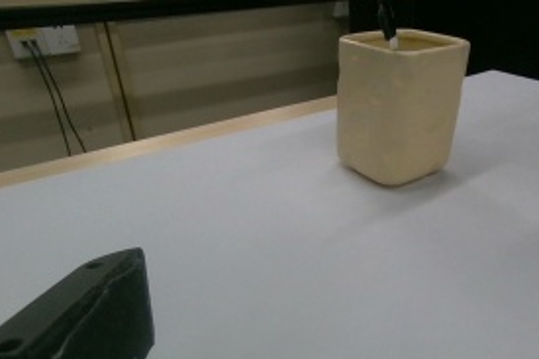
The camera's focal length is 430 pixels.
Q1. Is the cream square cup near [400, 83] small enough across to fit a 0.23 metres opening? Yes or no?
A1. Yes.

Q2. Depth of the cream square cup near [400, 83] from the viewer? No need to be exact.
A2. About 30 centimetres.

